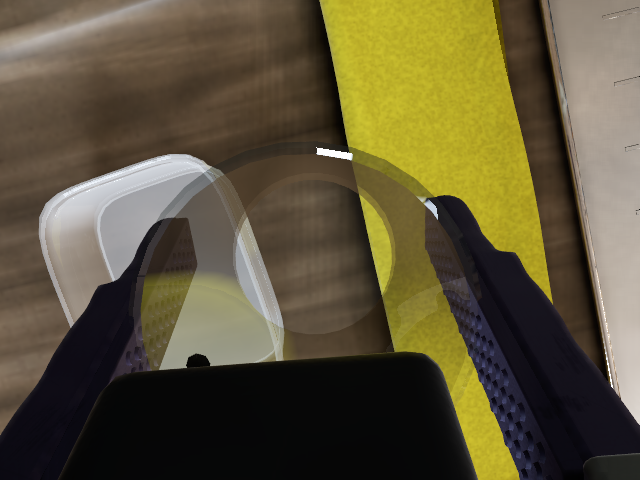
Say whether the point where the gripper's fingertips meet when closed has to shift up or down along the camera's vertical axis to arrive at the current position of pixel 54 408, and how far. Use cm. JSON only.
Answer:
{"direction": "down", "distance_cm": 3.1}

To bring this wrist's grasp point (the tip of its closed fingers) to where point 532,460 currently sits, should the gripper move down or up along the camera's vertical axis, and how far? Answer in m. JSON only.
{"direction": "down", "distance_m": 0.037}

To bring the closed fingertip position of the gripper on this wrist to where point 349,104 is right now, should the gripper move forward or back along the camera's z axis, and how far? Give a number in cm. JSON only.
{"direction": "forward", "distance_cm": 14.2}

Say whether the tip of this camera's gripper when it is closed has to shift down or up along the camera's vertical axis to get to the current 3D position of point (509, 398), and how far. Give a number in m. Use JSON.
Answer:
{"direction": "down", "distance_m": 0.030}

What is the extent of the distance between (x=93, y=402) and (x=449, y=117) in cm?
26.1

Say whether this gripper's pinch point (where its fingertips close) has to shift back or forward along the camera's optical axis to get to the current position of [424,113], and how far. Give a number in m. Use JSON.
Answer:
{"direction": "forward", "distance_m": 0.142}

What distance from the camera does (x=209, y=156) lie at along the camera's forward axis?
325 mm

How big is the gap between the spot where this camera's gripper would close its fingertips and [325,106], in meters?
0.169

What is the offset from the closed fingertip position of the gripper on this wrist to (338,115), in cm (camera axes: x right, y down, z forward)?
(1.4, -7.0, 15.2)

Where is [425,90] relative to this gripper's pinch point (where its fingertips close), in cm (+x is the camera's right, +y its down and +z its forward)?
(6.3, -8.1, 14.0)

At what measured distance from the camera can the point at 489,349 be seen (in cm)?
10.4

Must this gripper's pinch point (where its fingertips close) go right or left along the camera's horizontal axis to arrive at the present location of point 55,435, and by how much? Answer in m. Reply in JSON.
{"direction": "left", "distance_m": 0.039}

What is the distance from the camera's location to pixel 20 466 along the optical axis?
0.082 metres

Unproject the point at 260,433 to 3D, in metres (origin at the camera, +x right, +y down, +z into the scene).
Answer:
(-0.005, 0.015, 0.042)

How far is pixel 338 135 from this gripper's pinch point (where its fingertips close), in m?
0.165

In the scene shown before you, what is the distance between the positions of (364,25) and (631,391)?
10.61 inches

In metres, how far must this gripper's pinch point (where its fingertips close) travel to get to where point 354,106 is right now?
0.160

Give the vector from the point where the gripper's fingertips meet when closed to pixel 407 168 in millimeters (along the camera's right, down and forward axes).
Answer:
(53, -38, 145)

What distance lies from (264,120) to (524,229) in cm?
16.2

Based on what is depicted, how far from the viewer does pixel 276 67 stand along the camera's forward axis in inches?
12.52
